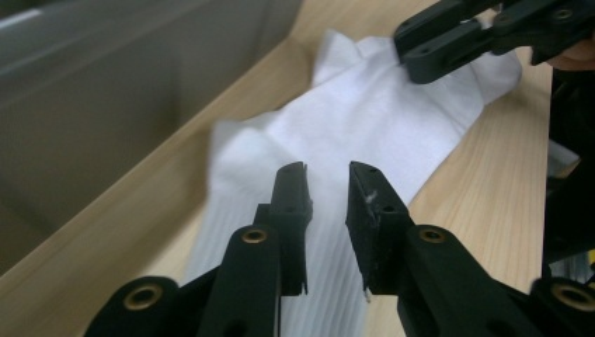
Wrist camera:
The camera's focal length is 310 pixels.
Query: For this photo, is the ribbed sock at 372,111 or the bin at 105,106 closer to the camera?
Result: bin
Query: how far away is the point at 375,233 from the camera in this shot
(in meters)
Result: 0.073
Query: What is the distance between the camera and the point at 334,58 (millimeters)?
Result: 186
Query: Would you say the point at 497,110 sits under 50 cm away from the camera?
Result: yep
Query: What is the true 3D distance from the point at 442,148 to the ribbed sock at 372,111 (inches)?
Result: 2.1
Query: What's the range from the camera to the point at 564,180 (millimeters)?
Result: 310
